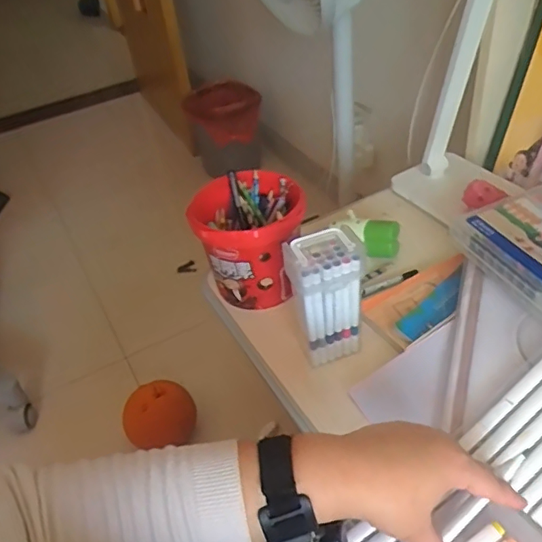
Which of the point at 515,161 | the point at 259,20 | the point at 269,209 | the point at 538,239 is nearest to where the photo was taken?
the point at 538,239

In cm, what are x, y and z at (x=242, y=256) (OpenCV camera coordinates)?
(-3.3, -1.6, 62.2)

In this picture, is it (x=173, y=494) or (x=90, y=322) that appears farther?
(x=90, y=322)

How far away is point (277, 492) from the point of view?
34.1 cm

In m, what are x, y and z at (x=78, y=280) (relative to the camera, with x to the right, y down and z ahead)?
(-0.596, 0.030, 1.692)

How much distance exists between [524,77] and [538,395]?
46.7cm

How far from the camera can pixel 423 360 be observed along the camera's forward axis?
0.558 metres

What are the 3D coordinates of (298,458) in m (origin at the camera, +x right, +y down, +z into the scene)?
(0.018, 0.126, 0.360)

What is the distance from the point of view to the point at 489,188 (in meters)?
0.690

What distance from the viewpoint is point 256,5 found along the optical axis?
1.504 metres

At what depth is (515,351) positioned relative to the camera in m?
0.502

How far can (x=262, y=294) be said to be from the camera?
676 mm

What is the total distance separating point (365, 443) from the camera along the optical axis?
0.373m

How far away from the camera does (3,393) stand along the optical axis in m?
1.263

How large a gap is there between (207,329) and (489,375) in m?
1.075

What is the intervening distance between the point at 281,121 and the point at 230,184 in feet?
4.425

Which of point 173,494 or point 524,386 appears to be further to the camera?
point 524,386

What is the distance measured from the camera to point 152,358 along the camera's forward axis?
1.504 metres

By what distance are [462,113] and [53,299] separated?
4.152 feet

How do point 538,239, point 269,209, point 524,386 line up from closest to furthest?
1. point 524,386
2. point 538,239
3. point 269,209

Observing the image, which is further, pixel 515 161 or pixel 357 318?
pixel 515 161

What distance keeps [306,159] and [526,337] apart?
5.340 ft

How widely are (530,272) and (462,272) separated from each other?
9.3 cm
